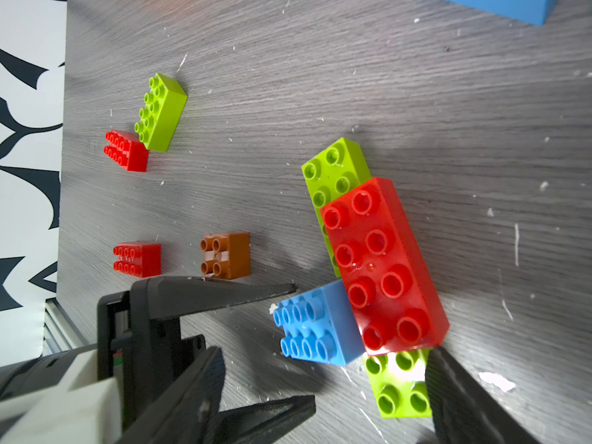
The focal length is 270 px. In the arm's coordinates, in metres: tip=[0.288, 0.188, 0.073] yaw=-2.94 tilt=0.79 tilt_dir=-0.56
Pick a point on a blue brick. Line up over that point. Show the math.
Blue brick: at (315, 317)
Where the gripper would land: (362, 337)
Error right in the picture ≈ -0.020 m
Error up in the picture ≈ 0.005 m
Picture right, in the arm's axes = (cos(yaw), sin(yaw)) = (cos(-2.94), sin(-2.94)) = (-0.980, -0.200)
Picture up, in the arm's axes = (-sin(yaw), cos(yaw)) = (0.200, -0.980)
Move = error right * picture right + error up * picture up = -0.020 * (-0.980, -0.200) + 0.005 * (0.200, -0.980) = (0.021, -0.001) m
Goal = tip + move = (0.288, 0.188) + (0.021, -0.001) = (0.309, 0.187) m
Distance to move = sqrt(0.021^2 + (-0.001)^2) = 0.021 m
Lined up before moving (within 0.02 m)? 0.021 >= 0.02, so no
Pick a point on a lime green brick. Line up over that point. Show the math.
Lime green brick: at (165, 99)
Where the gripper would land: (362, 337)
Error right in the picture ≈ -0.221 m
Error up in the picture ≈ 0.152 m
Picture right, in the arm's axes = (cos(yaw), sin(yaw)) = (cos(-2.94), sin(-2.94)) = (-0.980, -0.200)
Picture up, in the arm's axes = (-sin(yaw), cos(yaw)) = (0.200, -0.980)
Move = error right * picture right + error up * picture up = -0.221 * (-0.980, -0.200) + 0.152 * (0.200, -0.980) = (0.247, -0.105) m
Goal = tip + move = (0.288, 0.188) + (0.247, -0.105) = (0.535, 0.083) m
Distance to move = sqrt(0.247^2 + (-0.105)^2) = 0.268 m
Lined up before moving (within 0.02 m)? 0.268 >= 0.02, so no
